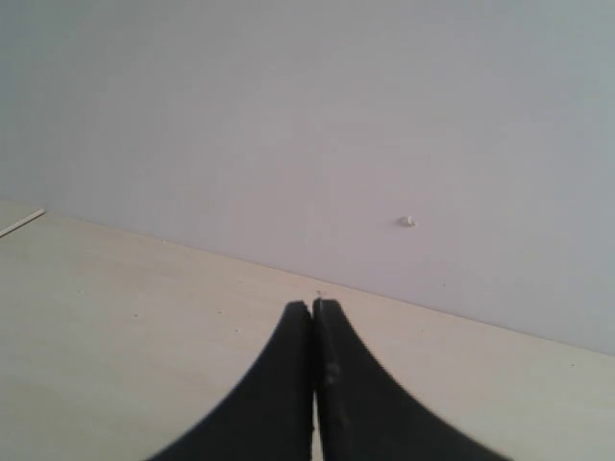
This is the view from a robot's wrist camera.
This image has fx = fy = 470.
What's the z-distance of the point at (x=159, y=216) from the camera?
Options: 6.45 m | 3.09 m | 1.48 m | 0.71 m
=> 0.71 m
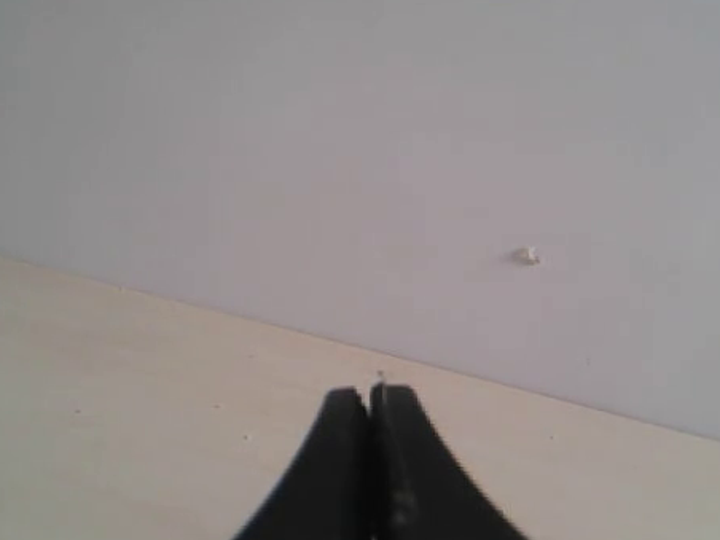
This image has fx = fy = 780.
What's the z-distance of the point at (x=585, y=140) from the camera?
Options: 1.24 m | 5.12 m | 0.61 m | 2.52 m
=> 0.61 m
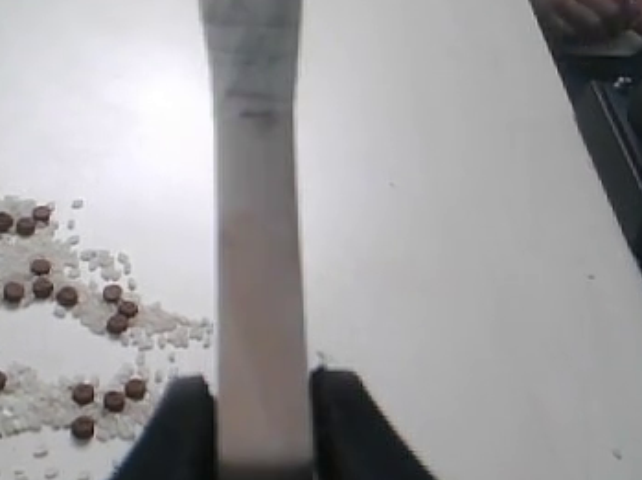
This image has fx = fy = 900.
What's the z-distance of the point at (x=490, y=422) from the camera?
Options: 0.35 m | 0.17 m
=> 0.35 m
